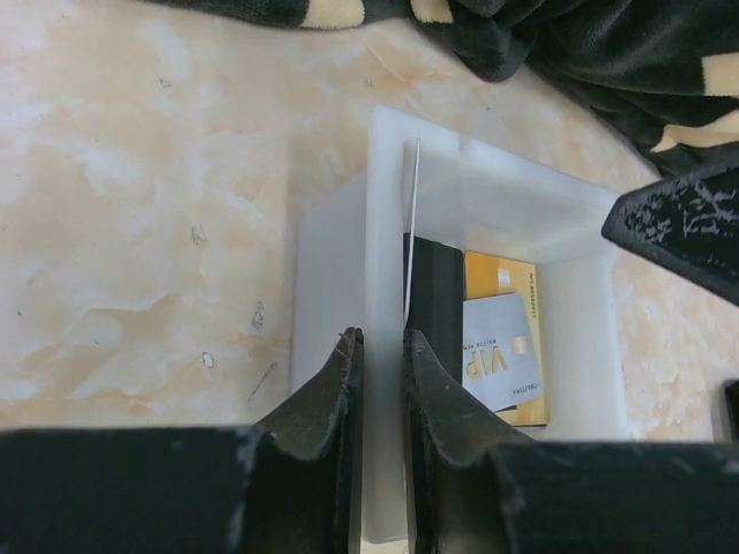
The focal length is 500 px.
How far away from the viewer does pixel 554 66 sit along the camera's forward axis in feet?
1.021

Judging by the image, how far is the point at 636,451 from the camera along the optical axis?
0.033 m

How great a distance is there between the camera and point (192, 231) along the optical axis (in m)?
0.190

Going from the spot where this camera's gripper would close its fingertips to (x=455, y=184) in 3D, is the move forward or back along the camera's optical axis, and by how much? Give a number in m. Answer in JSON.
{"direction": "forward", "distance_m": 0.029}

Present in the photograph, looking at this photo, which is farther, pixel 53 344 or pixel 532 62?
pixel 532 62

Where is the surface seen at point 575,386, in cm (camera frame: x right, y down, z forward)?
(10.7, 5.7, 25.5)

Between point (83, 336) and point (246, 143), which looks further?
point (246, 143)

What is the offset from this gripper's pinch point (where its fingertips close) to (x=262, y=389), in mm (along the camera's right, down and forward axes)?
(-45, 23, 42)

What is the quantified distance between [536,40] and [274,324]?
239 millimetres

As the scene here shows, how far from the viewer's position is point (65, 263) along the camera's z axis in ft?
0.543

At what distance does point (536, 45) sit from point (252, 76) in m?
0.187

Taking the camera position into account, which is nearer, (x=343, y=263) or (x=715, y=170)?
(x=715, y=170)

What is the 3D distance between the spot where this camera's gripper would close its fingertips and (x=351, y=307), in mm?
15

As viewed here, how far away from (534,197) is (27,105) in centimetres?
18.2

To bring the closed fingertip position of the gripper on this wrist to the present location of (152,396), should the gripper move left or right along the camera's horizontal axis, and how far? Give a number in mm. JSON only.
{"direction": "left", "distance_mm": 78}

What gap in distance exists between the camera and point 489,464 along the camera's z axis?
0.037 meters

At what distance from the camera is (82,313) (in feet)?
0.541

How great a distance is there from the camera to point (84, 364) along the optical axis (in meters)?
0.162

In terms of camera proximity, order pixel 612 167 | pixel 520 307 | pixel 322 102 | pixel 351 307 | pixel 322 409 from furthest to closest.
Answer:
pixel 612 167, pixel 520 307, pixel 322 102, pixel 351 307, pixel 322 409

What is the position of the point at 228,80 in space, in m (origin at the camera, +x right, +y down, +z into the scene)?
(-0.060, -0.083, 0.212)

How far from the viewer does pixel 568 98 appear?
35.7 centimetres

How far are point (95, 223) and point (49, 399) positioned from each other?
0.059 m

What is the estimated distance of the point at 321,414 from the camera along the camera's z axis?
0.087 m

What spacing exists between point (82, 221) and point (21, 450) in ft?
0.518

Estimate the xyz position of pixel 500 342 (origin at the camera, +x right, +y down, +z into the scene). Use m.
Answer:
(0.065, 0.032, 0.245)

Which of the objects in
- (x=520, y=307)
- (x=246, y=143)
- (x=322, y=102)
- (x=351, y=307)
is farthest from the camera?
(x=520, y=307)

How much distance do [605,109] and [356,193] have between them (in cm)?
27.3
